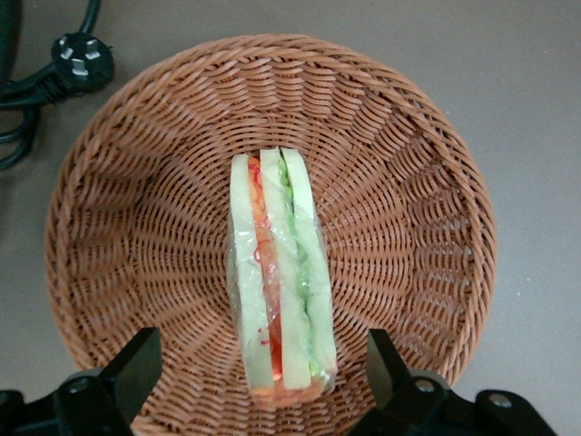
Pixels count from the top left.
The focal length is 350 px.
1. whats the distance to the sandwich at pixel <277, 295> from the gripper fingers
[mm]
Looks like 21 millimeters.
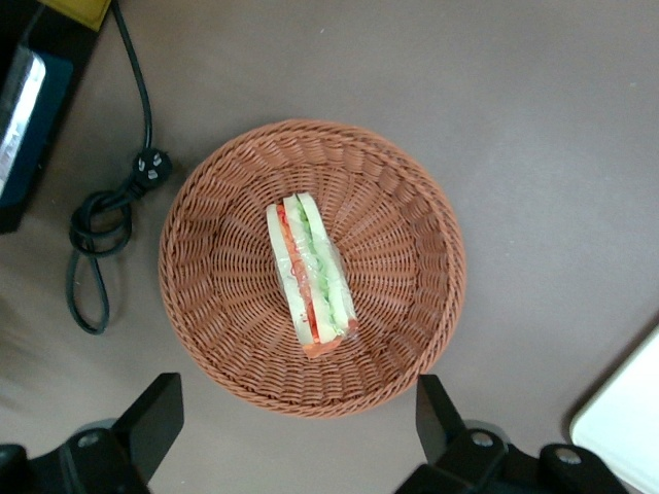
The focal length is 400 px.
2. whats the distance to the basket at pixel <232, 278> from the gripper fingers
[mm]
Looks like 280 millimeters.
